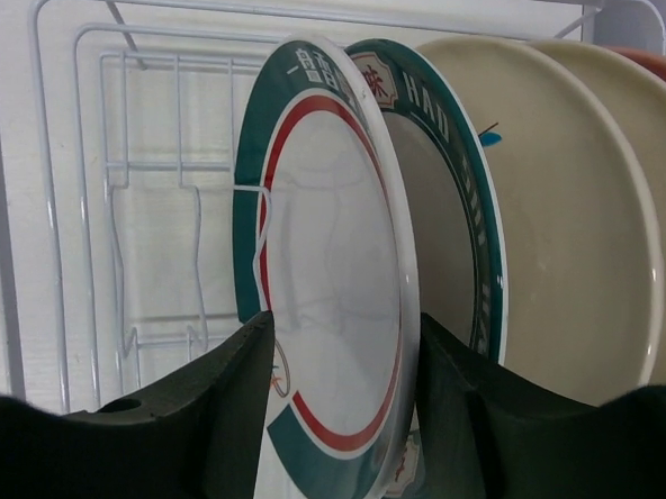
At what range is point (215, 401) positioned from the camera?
3.14 inches

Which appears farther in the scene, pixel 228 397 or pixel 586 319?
pixel 586 319

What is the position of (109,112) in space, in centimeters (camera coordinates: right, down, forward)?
(-13.7, -8.4, 27.4)

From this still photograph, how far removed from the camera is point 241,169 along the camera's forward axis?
0.838 feet

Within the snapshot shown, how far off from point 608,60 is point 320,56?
0.109 m

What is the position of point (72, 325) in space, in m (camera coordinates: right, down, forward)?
(-0.165, 0.048, 0.282)

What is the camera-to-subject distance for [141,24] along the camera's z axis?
273 millimetres

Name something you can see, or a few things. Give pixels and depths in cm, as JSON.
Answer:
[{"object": "dish rack", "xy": [115, 206], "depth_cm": 28.0}]

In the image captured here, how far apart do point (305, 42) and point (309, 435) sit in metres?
0.171

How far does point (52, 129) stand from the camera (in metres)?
0.268

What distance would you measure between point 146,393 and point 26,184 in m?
0.248

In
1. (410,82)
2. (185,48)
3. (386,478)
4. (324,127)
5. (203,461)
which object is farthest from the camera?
(185,48)

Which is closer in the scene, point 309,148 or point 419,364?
point 419,364

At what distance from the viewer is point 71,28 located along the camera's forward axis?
265 millimetres

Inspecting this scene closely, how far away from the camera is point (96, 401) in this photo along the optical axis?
0.290m

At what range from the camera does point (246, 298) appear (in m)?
0.276

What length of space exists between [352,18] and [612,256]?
9.32 inches

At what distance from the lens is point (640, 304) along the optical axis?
0.128 metres
